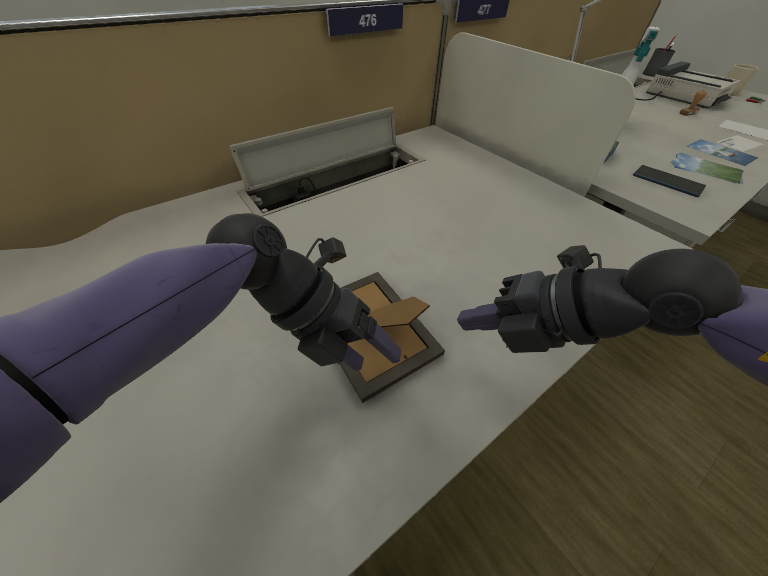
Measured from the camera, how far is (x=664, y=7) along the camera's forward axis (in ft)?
6.383

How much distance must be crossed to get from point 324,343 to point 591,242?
610 millimetres

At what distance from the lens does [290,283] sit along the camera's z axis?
254 mm

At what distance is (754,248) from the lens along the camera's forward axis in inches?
70.55

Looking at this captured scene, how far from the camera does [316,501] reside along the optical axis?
1.075ft

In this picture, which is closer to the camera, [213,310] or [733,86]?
[213,310]

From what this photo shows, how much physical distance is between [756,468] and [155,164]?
2000 millimetres

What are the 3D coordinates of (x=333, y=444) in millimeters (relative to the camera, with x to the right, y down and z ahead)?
(-60, 187, 365)

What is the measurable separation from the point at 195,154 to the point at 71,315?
0.729m

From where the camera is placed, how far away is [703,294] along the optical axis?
196 mm

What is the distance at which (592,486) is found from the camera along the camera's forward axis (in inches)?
38.65

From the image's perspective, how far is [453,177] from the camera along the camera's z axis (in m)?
0.799

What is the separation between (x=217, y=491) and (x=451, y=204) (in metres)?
0.658

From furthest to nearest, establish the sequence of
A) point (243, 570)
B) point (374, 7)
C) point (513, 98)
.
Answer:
point (513, 98)
point (374, 7)
point (243, 570)

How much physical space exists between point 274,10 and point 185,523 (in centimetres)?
89.8

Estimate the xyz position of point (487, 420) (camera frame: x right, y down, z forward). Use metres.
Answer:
(0.131, 0.168, 0.387)

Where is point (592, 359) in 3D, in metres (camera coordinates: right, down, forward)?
(0.879, 0.301, 1.288)

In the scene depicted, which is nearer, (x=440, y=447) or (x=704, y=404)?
(x=440, y=447)

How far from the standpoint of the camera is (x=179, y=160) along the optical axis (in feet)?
2.349

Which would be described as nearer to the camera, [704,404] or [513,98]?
[513,98]

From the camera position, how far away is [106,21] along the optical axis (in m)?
0.529

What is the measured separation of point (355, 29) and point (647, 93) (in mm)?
1316

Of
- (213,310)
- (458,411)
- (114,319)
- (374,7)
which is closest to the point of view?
(114,319)
